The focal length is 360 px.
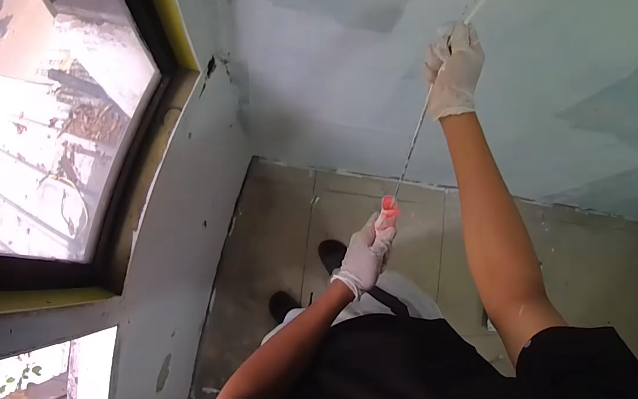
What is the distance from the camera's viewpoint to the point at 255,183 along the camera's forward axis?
151.8 cm

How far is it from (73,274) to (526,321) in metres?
0.72

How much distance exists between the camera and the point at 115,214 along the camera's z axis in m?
0.65

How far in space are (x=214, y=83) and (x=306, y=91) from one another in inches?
9.78

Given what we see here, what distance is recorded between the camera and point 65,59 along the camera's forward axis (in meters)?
1.39

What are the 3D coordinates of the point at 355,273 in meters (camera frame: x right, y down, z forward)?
(0.054, 0.114, 0.544)

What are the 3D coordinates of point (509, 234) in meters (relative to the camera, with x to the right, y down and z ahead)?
(0.231, 0.045, 0.397)

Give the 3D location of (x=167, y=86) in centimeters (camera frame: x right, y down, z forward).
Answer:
(-33.6, -23.6, 71.1)

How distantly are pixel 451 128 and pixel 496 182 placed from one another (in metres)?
0.09

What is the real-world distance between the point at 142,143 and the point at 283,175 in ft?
2.92

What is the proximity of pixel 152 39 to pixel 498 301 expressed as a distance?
0.70 meters

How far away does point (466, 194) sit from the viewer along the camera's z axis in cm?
43.1

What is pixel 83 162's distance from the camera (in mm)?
1713

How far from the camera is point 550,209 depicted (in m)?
1.73

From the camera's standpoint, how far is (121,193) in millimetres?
658

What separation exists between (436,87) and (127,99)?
121.6 cm

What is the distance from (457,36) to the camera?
41.4 cm

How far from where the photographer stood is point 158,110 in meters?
0.70
